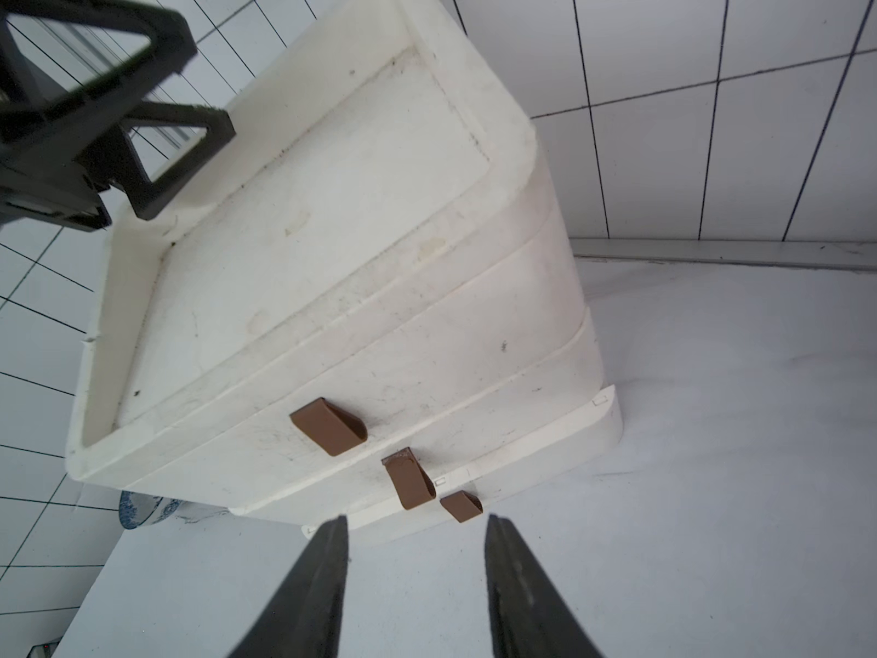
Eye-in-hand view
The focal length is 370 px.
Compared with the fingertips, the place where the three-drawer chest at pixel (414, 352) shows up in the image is higher.
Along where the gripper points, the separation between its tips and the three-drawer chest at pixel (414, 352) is 0.077 metres.
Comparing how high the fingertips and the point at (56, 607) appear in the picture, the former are higher.
